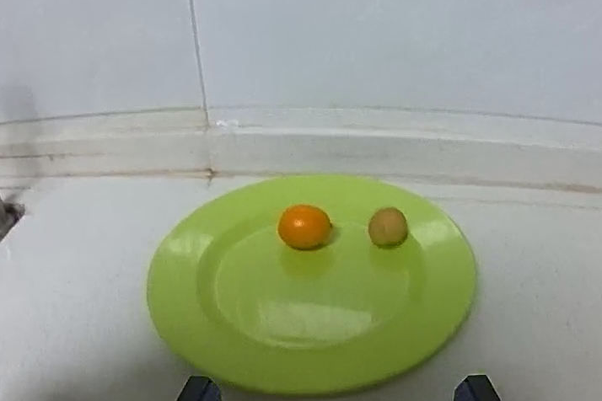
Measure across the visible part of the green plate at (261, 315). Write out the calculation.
True size: about 21.3 cm
Edge pixels: (147, 288), (475, 281)
Size in the image = sqrt((475 - 147)^2 + (288 - 281)^2) = 328 px
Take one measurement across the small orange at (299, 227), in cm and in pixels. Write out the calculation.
True size: about 3.8 cm
Edge pixels: (277, 227), (331, 227)
Size in the image = 331 - 277 = 54 px
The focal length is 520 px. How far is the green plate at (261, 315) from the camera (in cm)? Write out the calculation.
Distance from the camera = focal length * true size / size in the image = 520 * 21.3 / 328 = 33.8 cm
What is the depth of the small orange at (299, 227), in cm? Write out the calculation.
Distance from the camera = focal length * true size / size in the image = 520 * 3.8 / 54 = 36.6 cm
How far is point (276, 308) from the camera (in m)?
0.329
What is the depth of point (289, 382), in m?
0.269
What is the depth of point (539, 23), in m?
0.374
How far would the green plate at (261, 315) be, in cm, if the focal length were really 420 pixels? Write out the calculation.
Distance from the camera = focal length * true size / size in the image = 420 * 21.3 / 328 = 27.3 cm
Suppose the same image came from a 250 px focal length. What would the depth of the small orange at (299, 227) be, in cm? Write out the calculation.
Distance from the camera = focal length * true size / size in the image = 250 * 3.8 / 54 = 17.6 cm
